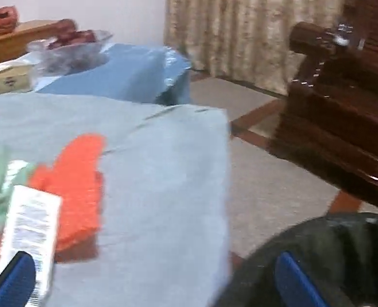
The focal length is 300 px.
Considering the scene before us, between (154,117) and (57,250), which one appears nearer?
(57,250)

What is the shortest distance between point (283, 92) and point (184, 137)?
187.9cm

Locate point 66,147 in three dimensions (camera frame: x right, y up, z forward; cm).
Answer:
(-14.1, 0.8, 32.8)

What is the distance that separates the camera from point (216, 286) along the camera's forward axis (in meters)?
0.225

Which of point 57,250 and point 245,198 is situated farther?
point 245,198

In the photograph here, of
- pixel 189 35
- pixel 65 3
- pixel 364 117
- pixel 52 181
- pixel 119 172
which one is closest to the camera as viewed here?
pixel 52 181

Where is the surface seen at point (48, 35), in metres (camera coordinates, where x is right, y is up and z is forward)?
(-0.728, 0.638, 1.377)

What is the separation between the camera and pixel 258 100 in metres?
2.015

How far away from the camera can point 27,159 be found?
403mm

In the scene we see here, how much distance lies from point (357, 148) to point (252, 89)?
4.021 ft

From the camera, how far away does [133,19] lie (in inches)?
88.70

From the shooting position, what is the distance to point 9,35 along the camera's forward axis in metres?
1.204

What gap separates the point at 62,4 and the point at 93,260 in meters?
1.994

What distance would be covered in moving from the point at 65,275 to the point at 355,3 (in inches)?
71.78

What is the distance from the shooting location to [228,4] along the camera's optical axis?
210.5 centimetres

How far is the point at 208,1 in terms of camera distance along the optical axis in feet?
7.215

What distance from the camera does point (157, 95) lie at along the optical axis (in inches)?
37.26

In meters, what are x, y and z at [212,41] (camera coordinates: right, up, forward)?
(0.208, 0.914, 2.323)

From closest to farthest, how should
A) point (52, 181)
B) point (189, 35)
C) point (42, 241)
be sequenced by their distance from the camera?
1. point (42, 241)
2. point (52, 181)
3. point (189, 35)

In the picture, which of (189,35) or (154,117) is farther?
(189,35)

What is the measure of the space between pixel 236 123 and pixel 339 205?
0.770 m

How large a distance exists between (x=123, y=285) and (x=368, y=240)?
10.38 inches

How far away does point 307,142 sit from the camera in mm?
1246
